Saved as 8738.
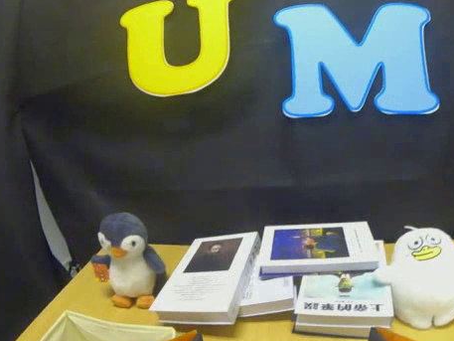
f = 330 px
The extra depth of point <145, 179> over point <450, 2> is 0.291 m.
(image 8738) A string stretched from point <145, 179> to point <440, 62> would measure 0.687 m.
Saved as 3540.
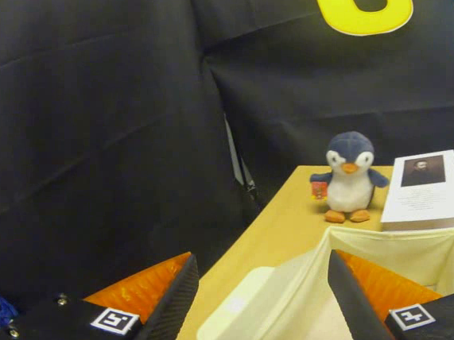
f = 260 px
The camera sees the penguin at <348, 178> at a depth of 0.529 m.
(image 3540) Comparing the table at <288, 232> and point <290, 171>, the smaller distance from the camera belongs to the table at <288, 232>.
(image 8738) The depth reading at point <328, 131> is 0.601 m.
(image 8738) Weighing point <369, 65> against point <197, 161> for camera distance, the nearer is point <369, 65>.
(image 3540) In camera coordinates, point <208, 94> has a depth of 1.002 m.
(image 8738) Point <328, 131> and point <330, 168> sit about 0.083 m from each other.
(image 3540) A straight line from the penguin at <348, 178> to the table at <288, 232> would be 0.224 m long.
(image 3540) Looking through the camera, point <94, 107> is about 0.677 m away.
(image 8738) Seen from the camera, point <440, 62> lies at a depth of 0.496 m.
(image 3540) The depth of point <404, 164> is 0.550 m.
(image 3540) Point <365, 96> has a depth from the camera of 0.727 m.
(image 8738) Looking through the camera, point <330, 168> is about 0.614 m away.
